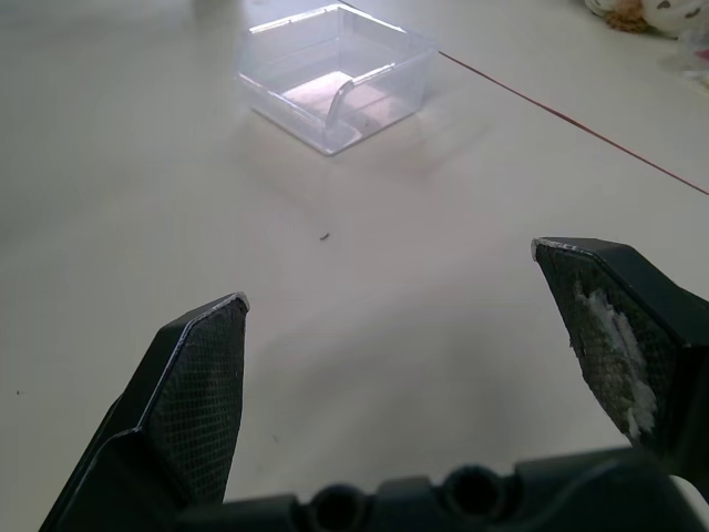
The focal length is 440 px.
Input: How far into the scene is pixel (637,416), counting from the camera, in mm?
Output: 66 millimetres.
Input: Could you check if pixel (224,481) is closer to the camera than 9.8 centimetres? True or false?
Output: True.
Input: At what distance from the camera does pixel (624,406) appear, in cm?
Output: 6.9 centimetres.
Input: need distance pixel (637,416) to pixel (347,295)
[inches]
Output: 4.3 inches.
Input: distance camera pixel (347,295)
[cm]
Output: 16.4 centimetres.
